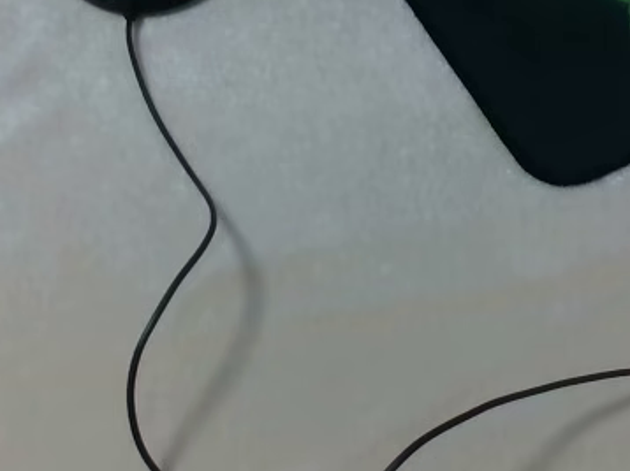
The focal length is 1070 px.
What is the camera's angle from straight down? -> 35 degrees
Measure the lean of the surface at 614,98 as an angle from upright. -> 89 degrees
